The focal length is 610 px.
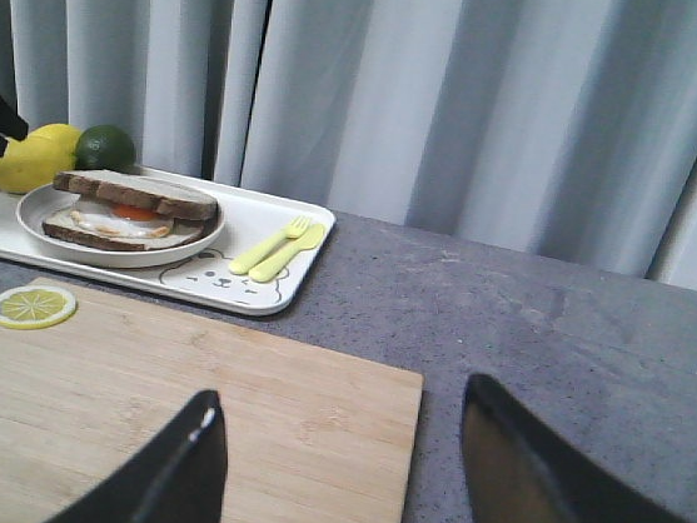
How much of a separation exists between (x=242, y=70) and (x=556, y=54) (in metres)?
0.36

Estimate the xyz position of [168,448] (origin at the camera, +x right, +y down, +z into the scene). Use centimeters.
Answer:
(-2.6, 2.7, 8.9)

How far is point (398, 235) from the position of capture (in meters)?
0.76

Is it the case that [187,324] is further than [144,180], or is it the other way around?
[144,180]

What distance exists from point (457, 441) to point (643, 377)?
8.76 inches

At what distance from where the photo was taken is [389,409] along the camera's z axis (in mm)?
431

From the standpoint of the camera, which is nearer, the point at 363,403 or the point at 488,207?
the point at 363,403

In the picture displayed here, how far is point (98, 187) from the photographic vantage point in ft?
1.94

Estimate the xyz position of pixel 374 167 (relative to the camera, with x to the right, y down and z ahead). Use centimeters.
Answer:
(3.4, -12.3, 80.1)

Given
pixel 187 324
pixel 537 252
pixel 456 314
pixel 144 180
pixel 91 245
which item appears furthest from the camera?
pixel 537 252

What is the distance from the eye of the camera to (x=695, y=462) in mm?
462

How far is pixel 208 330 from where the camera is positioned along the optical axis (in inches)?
18.87

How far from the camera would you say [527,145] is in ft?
2.45

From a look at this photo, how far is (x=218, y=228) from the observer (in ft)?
2.02

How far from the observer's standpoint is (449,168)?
78.8 centimetres

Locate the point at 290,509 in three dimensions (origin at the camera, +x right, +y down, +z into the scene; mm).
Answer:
(-32, 136, 340)

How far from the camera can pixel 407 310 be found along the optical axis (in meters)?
0.60

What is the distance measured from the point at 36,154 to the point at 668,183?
708mm

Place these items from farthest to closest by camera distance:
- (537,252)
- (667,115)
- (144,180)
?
(537,252) > (667,115) > (144,180)

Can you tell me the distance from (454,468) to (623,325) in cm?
31.7

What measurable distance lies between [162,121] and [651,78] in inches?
23.45

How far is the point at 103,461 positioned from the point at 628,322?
1.726 feet

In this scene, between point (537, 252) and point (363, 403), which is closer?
point (363, 403)
